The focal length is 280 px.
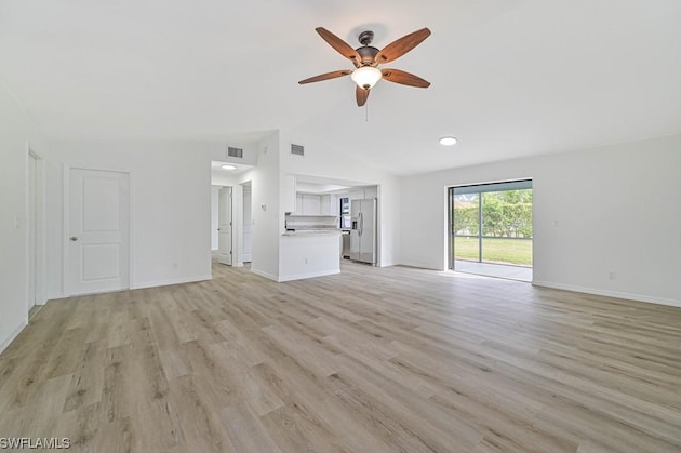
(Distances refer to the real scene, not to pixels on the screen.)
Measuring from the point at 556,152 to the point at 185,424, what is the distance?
619 centimetres

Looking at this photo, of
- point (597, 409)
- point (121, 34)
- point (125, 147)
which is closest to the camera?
point (597, 409)

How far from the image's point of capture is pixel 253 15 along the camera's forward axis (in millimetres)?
2247

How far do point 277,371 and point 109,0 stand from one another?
2.93 meters

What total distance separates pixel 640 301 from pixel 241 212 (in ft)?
25.6

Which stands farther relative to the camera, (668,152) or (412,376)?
(668,152)

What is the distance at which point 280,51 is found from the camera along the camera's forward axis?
2.80 metres

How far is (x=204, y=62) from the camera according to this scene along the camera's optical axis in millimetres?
2787

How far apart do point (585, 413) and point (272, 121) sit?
5.06 m

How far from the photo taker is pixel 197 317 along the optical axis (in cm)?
337

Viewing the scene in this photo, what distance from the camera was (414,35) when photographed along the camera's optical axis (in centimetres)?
200

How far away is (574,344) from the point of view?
2618 millimetres

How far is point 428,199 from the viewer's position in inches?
272

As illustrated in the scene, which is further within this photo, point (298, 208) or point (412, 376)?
point (298, 208)

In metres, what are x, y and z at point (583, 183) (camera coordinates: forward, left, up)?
(4.59, -4.05, 0.72)

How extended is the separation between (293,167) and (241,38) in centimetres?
302

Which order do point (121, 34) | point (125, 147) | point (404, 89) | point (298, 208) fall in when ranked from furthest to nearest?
point (298, 208) → point (125, 147) → point (404, 89) → point (121, 34)

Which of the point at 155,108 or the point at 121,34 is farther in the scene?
the point at 155,108

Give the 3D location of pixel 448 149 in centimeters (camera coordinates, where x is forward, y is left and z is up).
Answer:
(525, -205, 146)

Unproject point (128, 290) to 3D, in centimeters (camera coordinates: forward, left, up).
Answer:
(462, 354, -106)

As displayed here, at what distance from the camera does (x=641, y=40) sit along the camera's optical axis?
2.38 m

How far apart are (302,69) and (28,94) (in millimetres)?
2782

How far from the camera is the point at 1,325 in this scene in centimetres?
240
